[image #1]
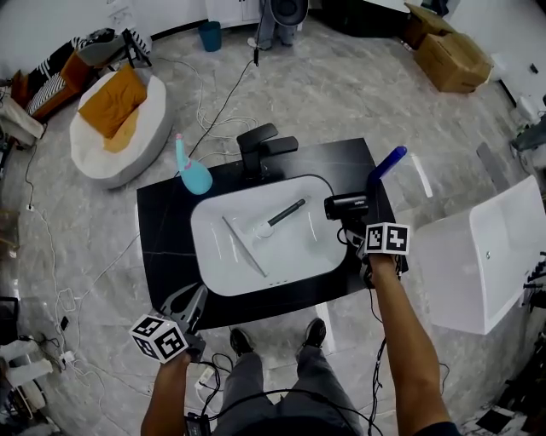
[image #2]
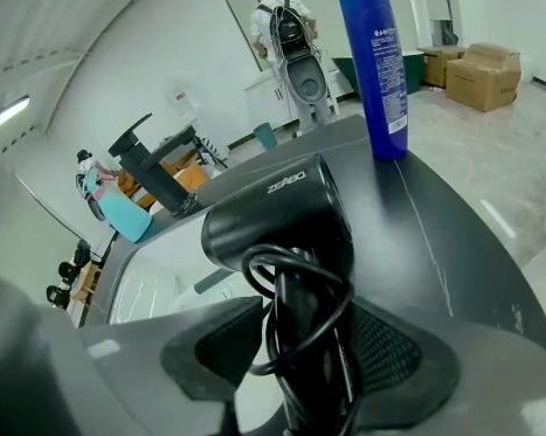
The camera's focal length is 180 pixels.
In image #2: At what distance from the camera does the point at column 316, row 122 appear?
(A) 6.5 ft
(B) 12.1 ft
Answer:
A
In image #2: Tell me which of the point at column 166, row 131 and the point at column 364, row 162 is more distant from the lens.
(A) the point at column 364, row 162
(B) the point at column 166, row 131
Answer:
B
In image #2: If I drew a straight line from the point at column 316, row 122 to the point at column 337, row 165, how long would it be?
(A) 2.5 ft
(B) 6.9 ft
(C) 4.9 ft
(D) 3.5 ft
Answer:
B
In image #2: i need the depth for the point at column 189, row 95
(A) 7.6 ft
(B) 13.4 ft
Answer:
A
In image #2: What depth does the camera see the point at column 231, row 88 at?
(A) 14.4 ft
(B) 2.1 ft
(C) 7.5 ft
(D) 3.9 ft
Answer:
C
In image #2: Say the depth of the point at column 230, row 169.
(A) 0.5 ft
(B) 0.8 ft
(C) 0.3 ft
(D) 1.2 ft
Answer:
D
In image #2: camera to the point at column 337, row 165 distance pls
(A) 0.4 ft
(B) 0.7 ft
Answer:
B
